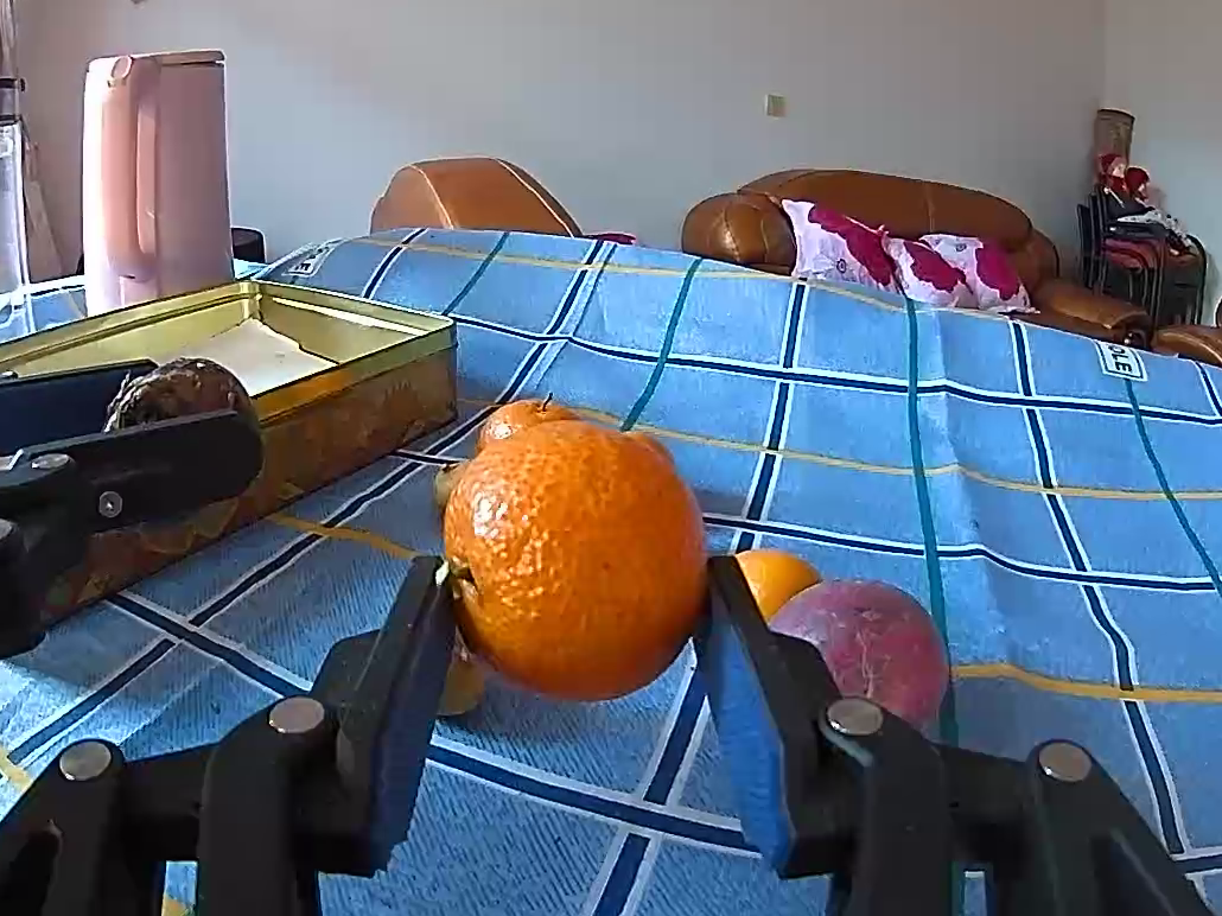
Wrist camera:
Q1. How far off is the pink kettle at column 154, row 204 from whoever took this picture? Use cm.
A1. 47.5 cm.

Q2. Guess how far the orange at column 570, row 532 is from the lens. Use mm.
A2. 100 mm.

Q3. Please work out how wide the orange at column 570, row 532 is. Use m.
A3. 0.037 m.

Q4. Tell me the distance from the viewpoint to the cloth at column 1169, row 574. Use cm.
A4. 23.6 cm.

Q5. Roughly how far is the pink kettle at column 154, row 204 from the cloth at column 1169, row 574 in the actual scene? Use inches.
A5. 26.2 in.

